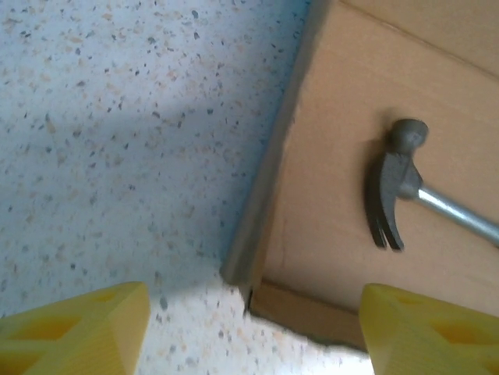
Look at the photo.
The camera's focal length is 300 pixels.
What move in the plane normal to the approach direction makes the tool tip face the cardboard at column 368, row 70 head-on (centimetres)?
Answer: right: 6.4 cm, up: 5.4 cm
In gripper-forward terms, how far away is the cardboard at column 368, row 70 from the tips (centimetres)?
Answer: about 11.7 cm
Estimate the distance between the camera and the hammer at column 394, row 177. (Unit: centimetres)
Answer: about 14.7 cm
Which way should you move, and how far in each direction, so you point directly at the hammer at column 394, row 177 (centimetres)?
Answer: right: 6.8 cm, up: 1.0 cm
